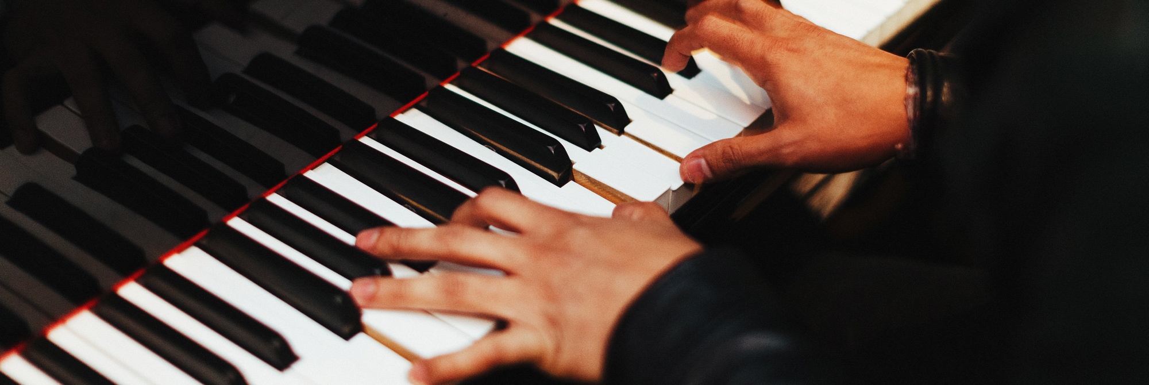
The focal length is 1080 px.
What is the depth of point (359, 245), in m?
0.50
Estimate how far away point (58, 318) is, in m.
0.48
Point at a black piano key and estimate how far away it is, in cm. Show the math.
Position in the image: (285, 280)
Opposite edges: (208, 233), (362, 327)
Size in pixels = sqrt((362 - 208)^2 + (327 - 233)^2) = 180 px
Physical size: about 8.2 cm
Distance from the camera = focal length * physical size / size in pixels = 1080 * 8.2 / 180 = 49.2 cm
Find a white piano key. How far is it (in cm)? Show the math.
Position in the image: (628, 93)
Opposite edges: (506, 45), (734, 134)
Size in pixels = sqrt((734 - 506)^2 + (134 - 45)^2) = 245 px
Physical size: about 13.9 cm
Distance from the camera = focal length * physical size / size in pixels = 1080 * 13.9 / 245 = 61.3 cm
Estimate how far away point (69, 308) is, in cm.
47.7
